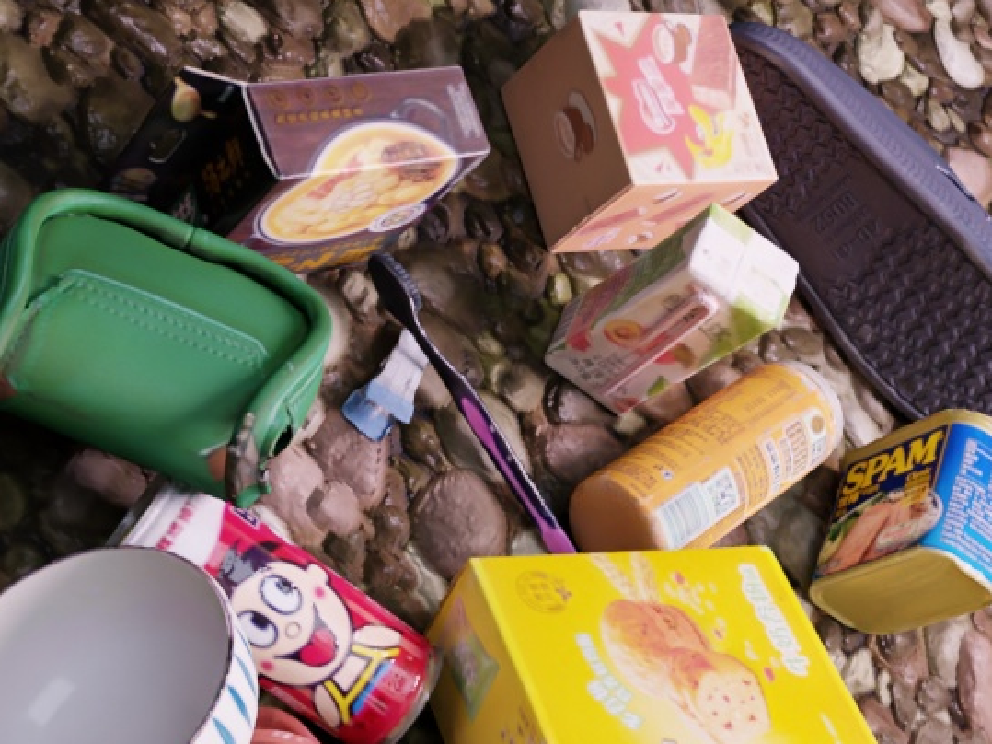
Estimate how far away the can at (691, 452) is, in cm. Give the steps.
Endpoints: (583, 551), (833, 388)
Real span ≈ 14.1 cm
Apparent span = √((833 − 583)² + (551 − 388)²) = 298 px
Focal length ≈ 1690 px
Depth = focal length × real span ÷ apparent span = 1690 × 14.1 ÷ 298 = 80.0 cm
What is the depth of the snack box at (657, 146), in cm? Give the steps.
Endpoints: (587, 10), (662, 241)
Real span ≈ 12.1 cm
Apparent span = √((662 − 587)² + (241 − 10)²) = 243 px
Depth = focal length × real span ÷ apparent span = 1690 × 12.1 ÷ 243 = 84.2 cm
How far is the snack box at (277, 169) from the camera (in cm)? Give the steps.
Endpoints: (113, 171), (479, 166)
Real span ≈ 15.2 cm
Apparent span = √((479 − 113)² + (171 − 166)²) = 366 px
Depth = focal length × real span ÷ apparent span = 1690 × 15.2 ÷ 366 = 70.2 cm
